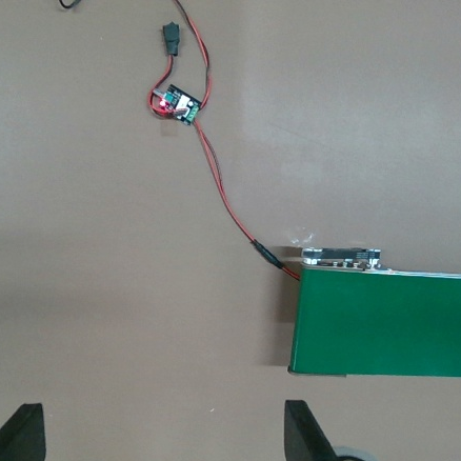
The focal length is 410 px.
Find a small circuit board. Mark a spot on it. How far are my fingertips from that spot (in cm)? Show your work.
Where the fingertips would meet: pixel (167, 411), depth ≈ 16.4 cm
Small circuit board: pixel (176, 100), depth ≈ 54.5 cm
Forward = object depth - fingertip depth = 54.5 - 16.4 = 38.1 cm
Right of the fingertips ≈ -1.2 cm
Down from the fingertips ≈ -27.2 cm
Straight-line distance = sqrt(forward^2 + right^2 + down^2) = sqrt(38.1^2 + (-1.2)^2 + (-27.2)^2) = 46.8 cm
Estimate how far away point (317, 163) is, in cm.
58.4
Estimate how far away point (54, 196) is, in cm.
57.0
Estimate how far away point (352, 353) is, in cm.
56.7
